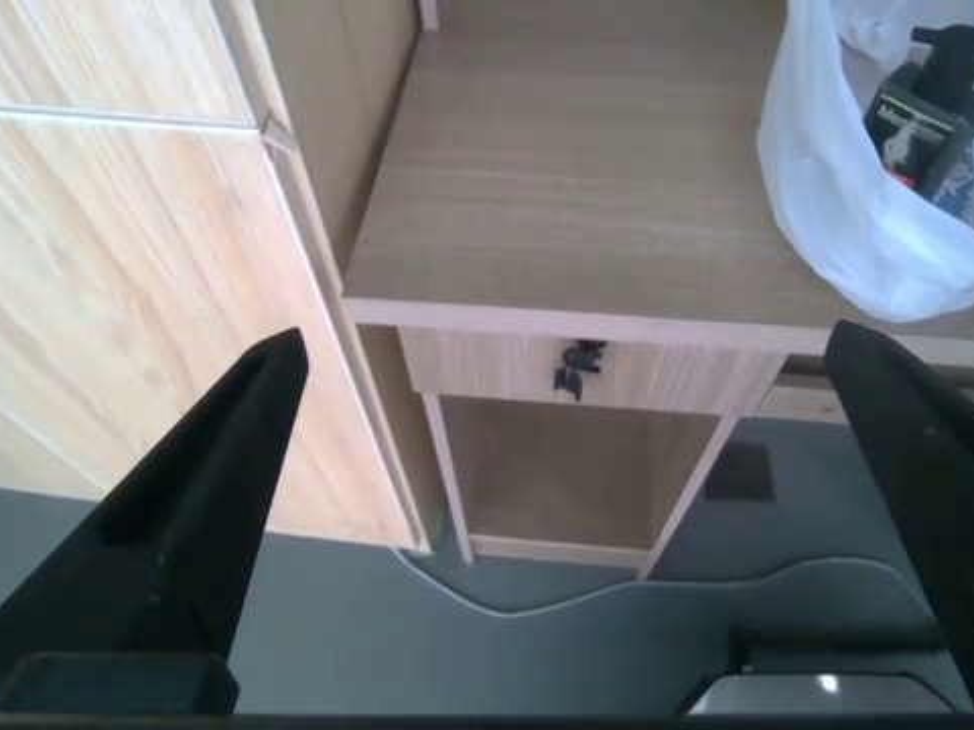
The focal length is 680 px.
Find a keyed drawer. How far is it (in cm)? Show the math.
Pixel: (674, 378)
Edge pixels: (409, 362), (767, 384)
Apparent size = √((767 - 409)² + (384 - 362)²) = 359 px
Real size ≈ 27.4 cm
Depth = focal length · real size / apparent size = 680 · 27.4 / 359 = 51.9 cm
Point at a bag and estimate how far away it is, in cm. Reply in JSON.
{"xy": [910, 252], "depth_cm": 37.2}
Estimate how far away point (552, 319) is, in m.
0.442
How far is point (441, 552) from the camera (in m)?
1.068
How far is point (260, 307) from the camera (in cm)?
51.8
